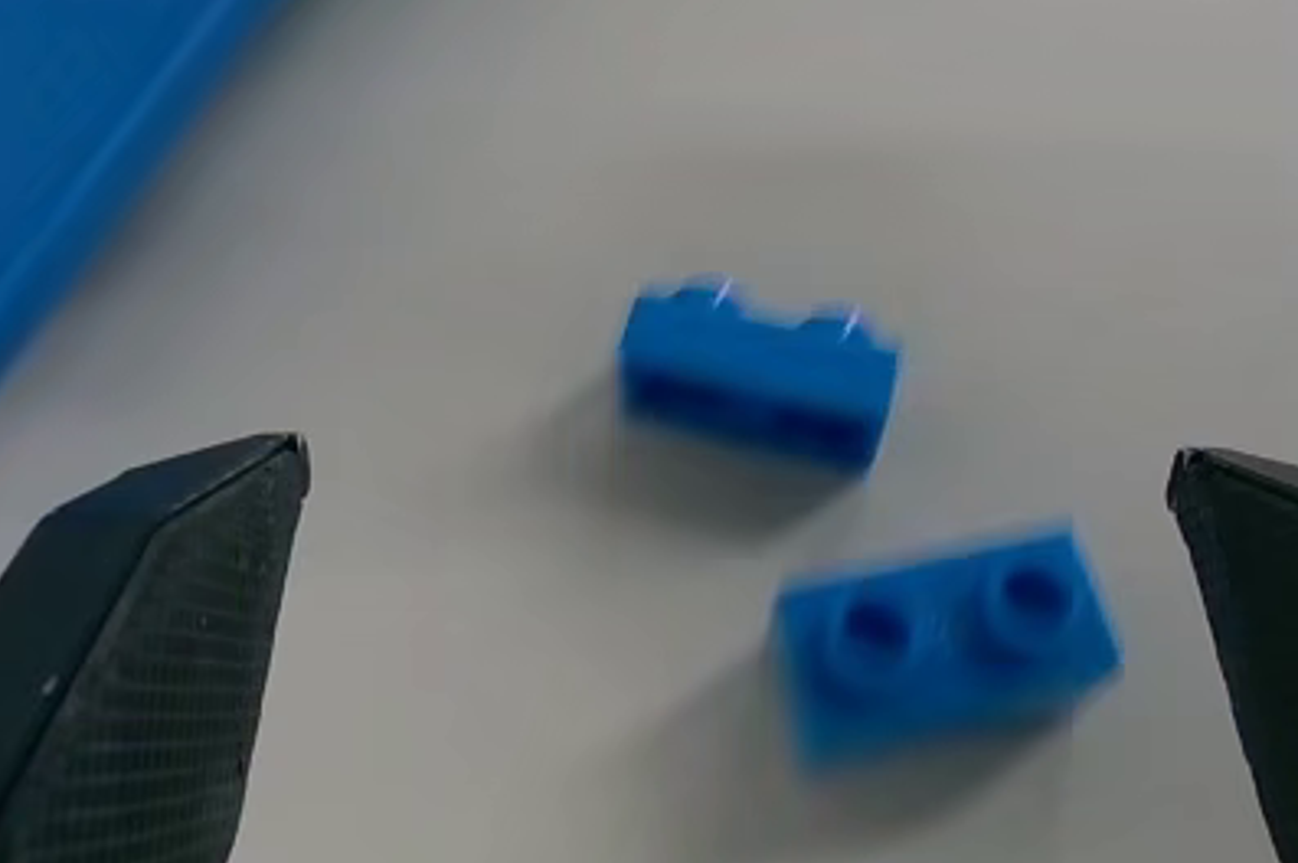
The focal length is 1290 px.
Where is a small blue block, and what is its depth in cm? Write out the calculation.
Pixel: (975, 639)
Endpoints: (787, 681), (1102, 610)
Size in the image = √((1102 − 787)² + (681 − 610)²) = 323 px
Physical size ≈ 3.3 cm
Depth = focal length × physical size / size in the image = 1290 × 3.3 / 323 = 13.2 cm
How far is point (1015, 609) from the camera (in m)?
0.131
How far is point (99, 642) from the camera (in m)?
0.066
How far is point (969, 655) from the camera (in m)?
0.132
